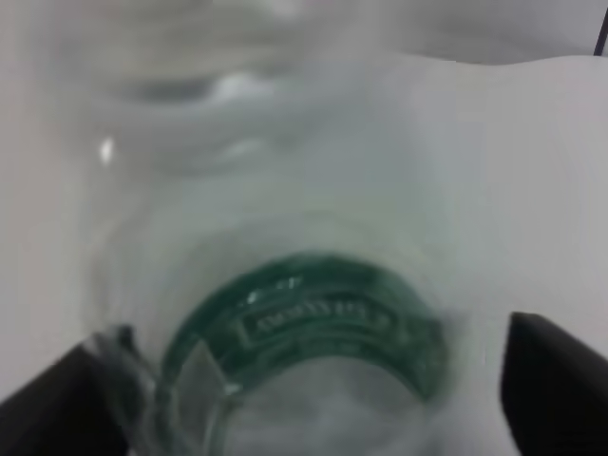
Operator: Range to the spot at pixel (x=556, y=97)? (Unit: centimetres) A rough figure will do. Format: JSON
Robot: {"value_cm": 32}
Operator: What is the depth value of the spot at pixel (x=543, y=116)? (Unit: centimetres) A rough figure will do. Format: JSON
Robot: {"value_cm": 31}
